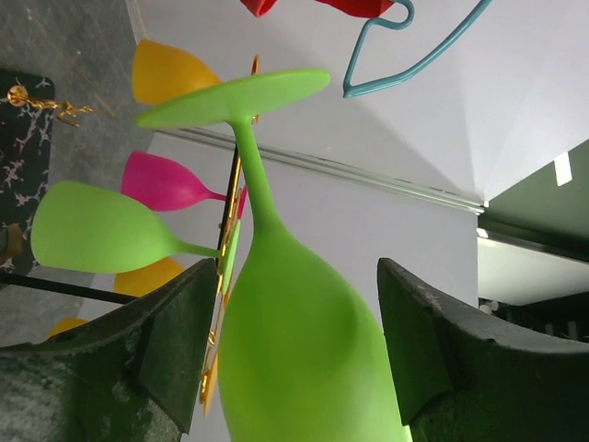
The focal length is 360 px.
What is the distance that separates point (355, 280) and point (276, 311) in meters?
0.81

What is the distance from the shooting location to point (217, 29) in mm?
648

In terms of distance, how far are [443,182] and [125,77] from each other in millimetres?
812

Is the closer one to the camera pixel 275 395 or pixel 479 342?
pixel 479 342

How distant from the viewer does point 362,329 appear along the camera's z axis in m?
0.13

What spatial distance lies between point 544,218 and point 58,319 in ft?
5.24

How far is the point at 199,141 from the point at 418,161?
57.9 centimetres

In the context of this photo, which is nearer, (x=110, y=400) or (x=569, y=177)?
(x=110, y=400)

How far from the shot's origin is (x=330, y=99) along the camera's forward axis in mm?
767

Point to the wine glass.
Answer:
(294, 359)

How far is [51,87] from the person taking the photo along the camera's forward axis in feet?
1.46

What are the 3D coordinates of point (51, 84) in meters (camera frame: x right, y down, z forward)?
(-0.310, -0.169, 0.442)

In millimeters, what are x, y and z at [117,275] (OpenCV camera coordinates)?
(-266, 81, 519)

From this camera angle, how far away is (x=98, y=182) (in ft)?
2.19

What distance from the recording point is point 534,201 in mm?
1304

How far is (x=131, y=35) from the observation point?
657 mm

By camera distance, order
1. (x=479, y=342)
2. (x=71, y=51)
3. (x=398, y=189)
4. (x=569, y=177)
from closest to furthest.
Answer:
(x=479, y=342) → (x=71, y=51) → (x=398, y=189) → (x=569, y=177)

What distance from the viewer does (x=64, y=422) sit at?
0.06 metres
